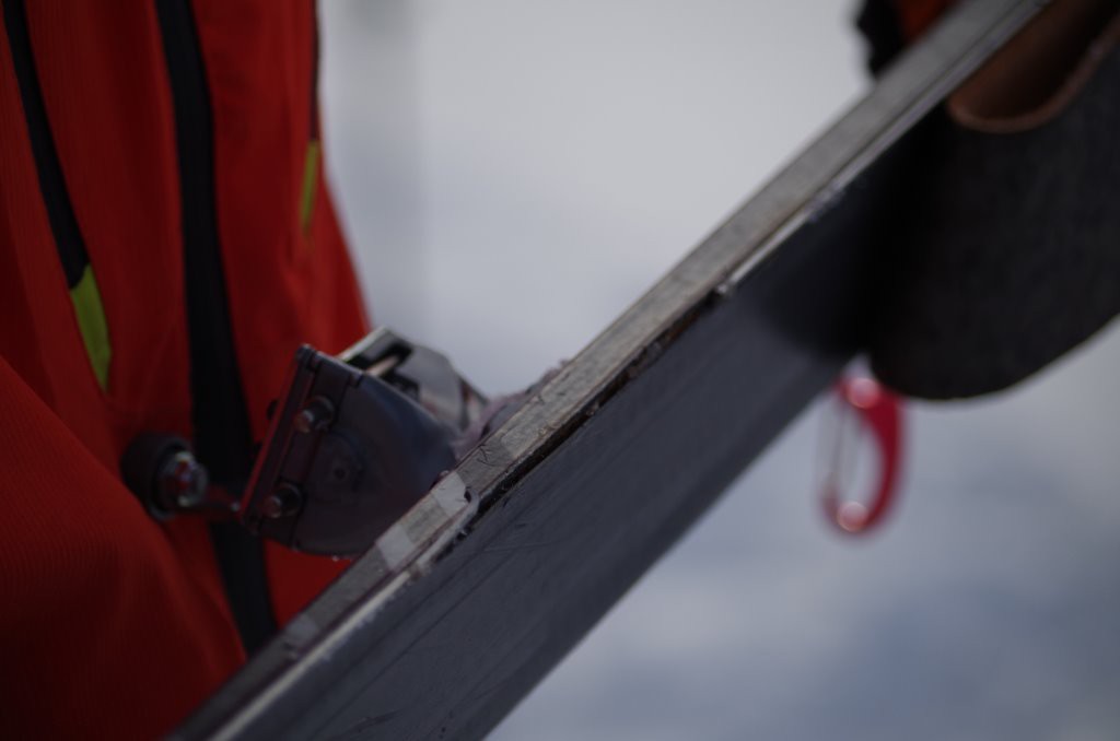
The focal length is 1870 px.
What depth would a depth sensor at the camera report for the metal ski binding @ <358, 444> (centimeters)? About 58.8 cm
